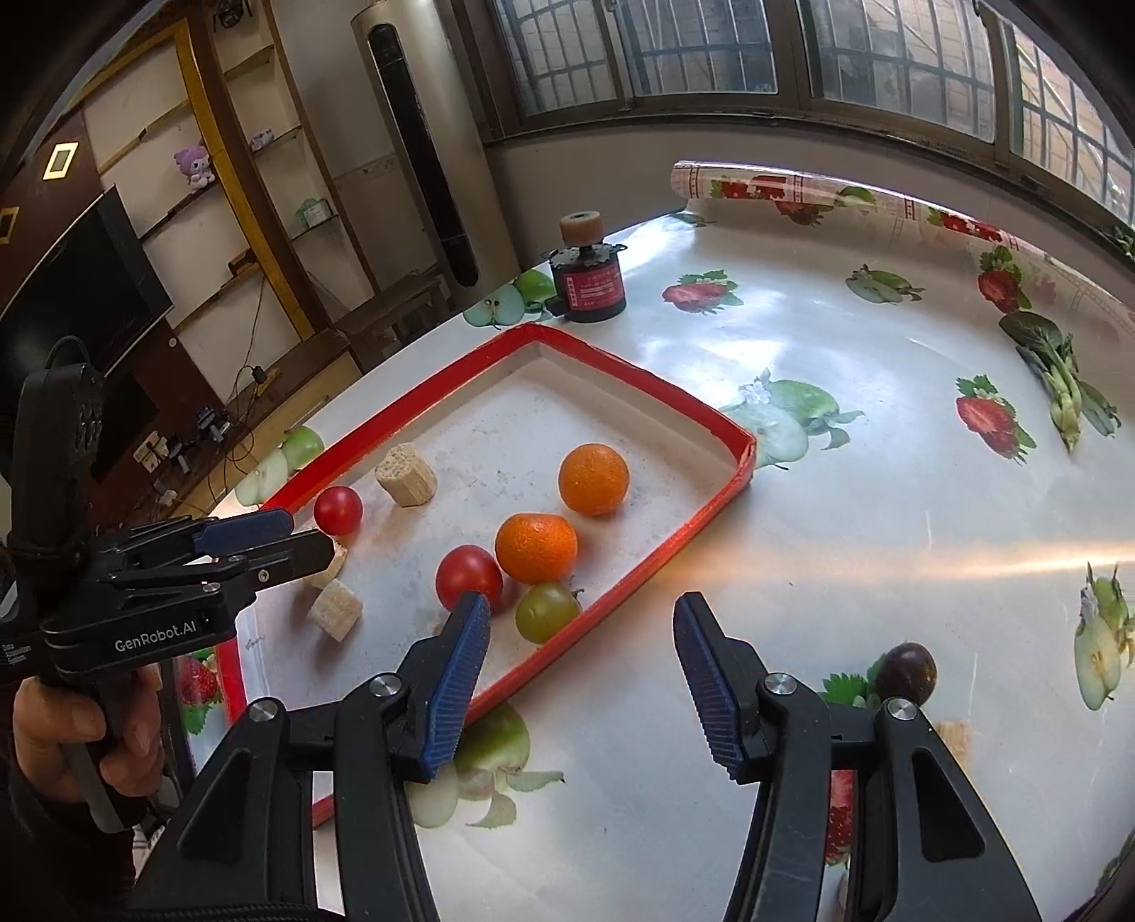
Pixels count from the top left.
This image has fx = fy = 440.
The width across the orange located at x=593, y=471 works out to 3 cm.
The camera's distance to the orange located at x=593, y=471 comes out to 20 cm.
